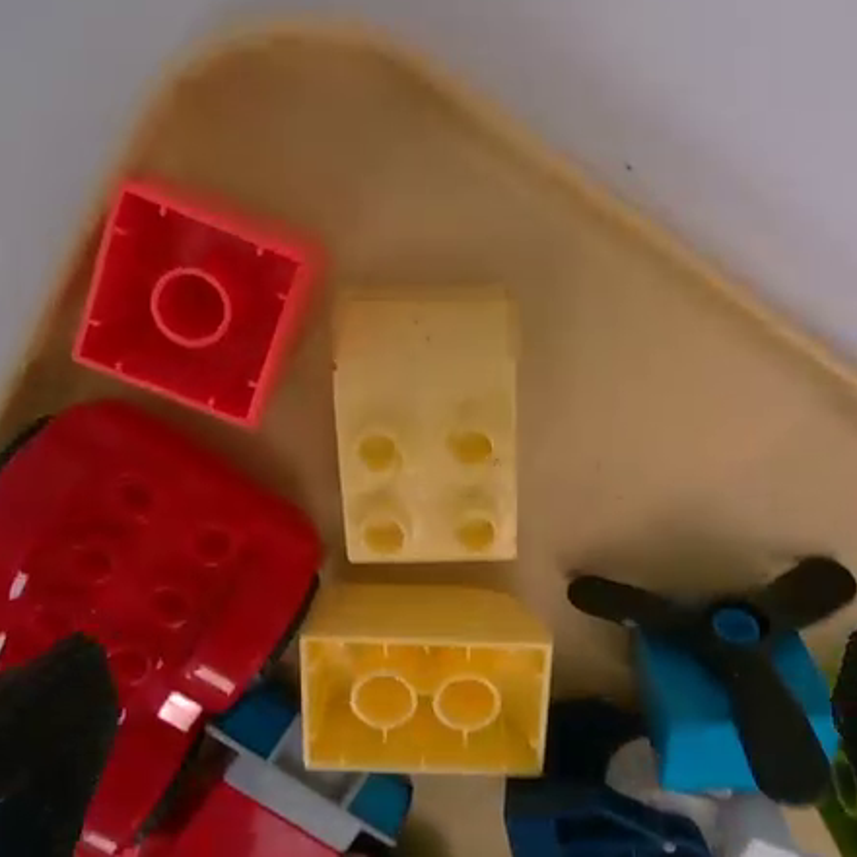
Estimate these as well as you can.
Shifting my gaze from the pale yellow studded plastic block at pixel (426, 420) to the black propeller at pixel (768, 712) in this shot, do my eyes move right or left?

Right

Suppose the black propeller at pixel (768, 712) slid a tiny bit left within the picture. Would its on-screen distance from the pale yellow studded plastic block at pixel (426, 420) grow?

No

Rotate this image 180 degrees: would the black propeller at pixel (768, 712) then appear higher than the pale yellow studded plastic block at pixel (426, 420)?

Yes

